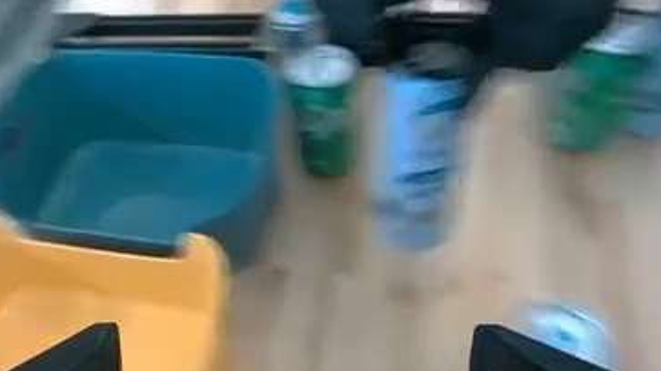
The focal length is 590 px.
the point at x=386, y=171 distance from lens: 42.2 cm
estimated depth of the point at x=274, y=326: 50.7 cm
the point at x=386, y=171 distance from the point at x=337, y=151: 16.4 cm
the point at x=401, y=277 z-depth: 53.3 cm
